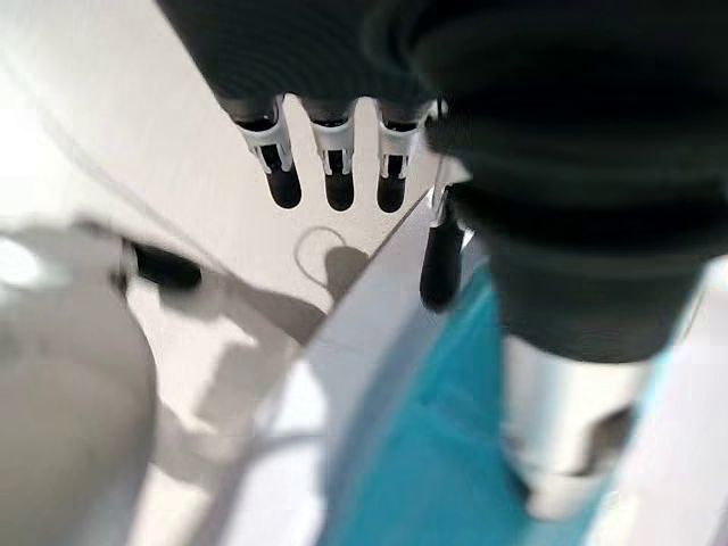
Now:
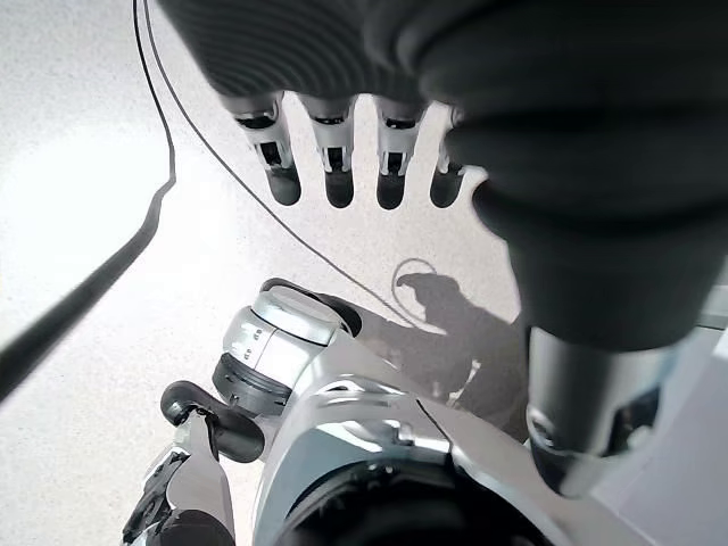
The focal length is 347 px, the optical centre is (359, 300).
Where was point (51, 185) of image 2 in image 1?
out of view
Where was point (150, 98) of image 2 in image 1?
out of view
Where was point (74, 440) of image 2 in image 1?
out of view
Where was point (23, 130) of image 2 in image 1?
out of view
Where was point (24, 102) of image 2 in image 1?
out of view
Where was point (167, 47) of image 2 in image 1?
out of view
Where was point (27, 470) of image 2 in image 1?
out of view
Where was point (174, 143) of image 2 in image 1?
out of view
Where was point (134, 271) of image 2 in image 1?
out of view
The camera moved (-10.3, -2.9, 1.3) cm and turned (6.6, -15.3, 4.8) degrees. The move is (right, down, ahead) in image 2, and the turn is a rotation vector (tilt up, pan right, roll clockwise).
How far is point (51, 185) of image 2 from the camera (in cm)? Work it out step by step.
In image 1: out of view, so can't triangulate
Depth by eye ≈ 56.2 cm
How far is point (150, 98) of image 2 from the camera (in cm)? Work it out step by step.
In image 1: out of view, so can't triangulate
Depth by eye ≈ 58.0 cm
